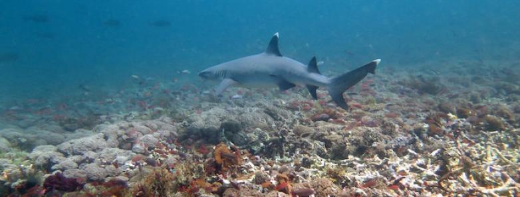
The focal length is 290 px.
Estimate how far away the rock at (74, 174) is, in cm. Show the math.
Endpoints: (62, 172), (86, 174)
Physical span ≈ 37.3 cm
Span in the image = √((86 - 62)² + (174 - 172)²) = 24 px
Distance from the camera = focal length × physical span / span in the image = 290 × 37.3 / 24 = 450.7 cm
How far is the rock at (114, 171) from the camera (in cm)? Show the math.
Endpoints: (105, 170), (121, 170)
Physical span ≈ 24.9 cm
Span in the image = 121 - 105 = 16 px
Distance from the camera = focal length × physical span / span in the image = 290 × 24.9 / 16 = 451.3 cm
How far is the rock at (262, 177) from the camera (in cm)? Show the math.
Endpoints: (253, 179), (270, 179)
Physical span ≈ 22.4 cm
Span in the image = 270 - 253 = 17 px
Distance from the camera = focal length × physical span / span in the image = 290 × 22.4 / 17 = 382.1 cm
